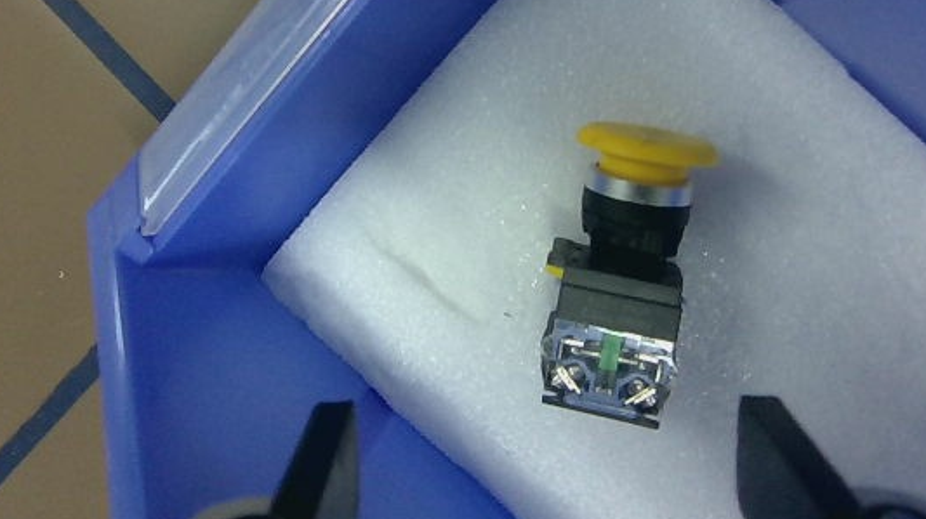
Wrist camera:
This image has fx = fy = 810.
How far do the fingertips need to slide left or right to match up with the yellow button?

2.8 cm to the right

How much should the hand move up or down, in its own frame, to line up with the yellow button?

5.0 cm up

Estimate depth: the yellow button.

20.2 cm

